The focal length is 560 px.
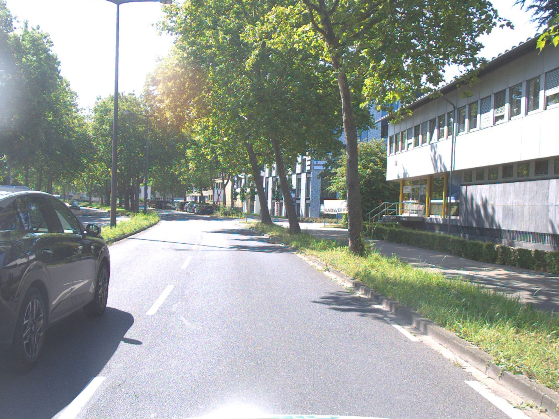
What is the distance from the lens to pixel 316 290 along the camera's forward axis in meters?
10.9

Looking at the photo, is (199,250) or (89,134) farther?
(89,134)

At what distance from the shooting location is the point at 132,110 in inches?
2622

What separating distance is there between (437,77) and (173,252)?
32.1 feet

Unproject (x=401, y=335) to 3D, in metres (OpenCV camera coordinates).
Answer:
(1.56, 1.54, 7.27)

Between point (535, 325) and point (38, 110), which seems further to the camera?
point (38, 110)

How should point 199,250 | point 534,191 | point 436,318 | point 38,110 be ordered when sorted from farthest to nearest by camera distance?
1. point 38,110
2. point 534,191
3. point 199,250
4. point 436,318

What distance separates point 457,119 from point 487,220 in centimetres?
634

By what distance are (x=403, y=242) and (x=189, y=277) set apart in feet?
57.1

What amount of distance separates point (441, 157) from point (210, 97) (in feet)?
47.9

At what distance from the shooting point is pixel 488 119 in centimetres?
2914

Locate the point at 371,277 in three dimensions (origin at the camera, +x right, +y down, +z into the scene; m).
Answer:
(1.85, 1.31, 11.45)

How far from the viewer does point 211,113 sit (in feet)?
98.9

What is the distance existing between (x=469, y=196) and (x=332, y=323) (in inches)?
1041

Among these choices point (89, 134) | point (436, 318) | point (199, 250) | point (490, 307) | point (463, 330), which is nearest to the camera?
point (463, 330)

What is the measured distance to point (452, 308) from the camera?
793 centimetres

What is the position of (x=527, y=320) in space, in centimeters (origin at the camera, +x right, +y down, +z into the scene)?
(327, 140, 755)

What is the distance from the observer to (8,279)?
4.52 metres

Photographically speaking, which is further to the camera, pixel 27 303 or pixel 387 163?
pixel 387 163

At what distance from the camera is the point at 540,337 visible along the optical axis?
660 centimetres

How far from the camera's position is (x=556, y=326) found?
7078 mm

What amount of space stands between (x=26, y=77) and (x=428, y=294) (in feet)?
141

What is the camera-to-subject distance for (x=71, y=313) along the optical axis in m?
6.28
